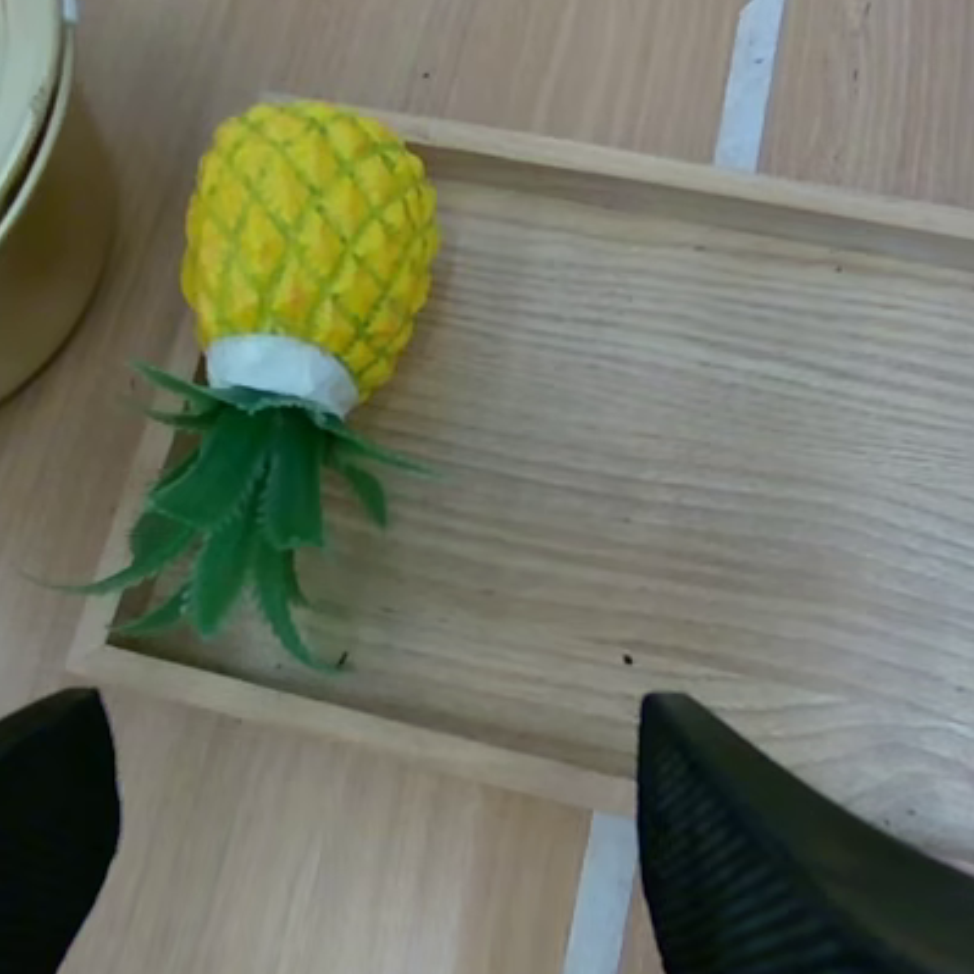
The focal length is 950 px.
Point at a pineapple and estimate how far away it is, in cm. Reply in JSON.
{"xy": [311, 211], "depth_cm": 19.8}
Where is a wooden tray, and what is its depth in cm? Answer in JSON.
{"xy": [875, 474], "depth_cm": 23.2}
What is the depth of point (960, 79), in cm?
26.8
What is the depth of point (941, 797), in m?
0.212
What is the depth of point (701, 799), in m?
0.093
